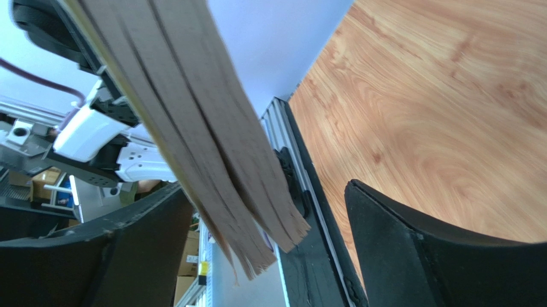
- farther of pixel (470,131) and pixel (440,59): pixel (440,59)
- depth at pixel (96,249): 0.067 m
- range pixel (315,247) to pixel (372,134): 0.209 m
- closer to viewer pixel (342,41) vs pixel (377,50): pixel (377,50)
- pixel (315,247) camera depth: 0.461 m
